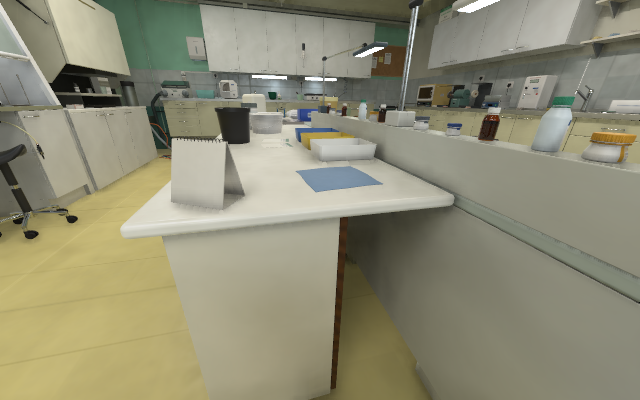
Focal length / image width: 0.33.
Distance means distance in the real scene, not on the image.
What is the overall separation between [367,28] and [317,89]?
143.9 cm

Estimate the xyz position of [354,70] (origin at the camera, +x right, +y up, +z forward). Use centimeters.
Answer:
(70.0, 262.9, 468.6)

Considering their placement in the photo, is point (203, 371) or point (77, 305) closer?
point (203, 371)

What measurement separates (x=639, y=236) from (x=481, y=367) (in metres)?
0.434

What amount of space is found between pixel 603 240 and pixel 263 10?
5205 mm

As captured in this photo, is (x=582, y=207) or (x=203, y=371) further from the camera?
(x=203, y=371)

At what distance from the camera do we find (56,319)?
3.427 ft

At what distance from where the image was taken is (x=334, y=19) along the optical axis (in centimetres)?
426.4

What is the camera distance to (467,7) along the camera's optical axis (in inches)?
34.63

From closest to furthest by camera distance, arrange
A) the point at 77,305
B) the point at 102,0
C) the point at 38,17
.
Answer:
the point at 77,305 < the point at 38,17 < the point at 102,0

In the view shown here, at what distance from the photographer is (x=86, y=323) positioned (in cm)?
102.8

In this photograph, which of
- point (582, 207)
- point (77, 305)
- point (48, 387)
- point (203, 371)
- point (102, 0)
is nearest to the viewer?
point (582, 207)

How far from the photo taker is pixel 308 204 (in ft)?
1.643

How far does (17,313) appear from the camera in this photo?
1.070m

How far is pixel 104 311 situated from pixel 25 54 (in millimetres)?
2333

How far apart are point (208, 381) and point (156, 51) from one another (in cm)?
531.8

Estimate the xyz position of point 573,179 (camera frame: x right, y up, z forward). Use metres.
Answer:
(0.390, 0.032, 0.355)

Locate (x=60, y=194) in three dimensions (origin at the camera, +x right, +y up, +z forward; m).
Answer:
(-2.252, 0.048, 2.004)

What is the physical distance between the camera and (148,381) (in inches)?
32.33

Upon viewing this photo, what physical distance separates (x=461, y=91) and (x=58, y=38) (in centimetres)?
482.3

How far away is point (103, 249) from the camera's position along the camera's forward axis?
1.534m

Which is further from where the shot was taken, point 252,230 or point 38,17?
point 38,17

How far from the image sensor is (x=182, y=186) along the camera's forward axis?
1.595 feet
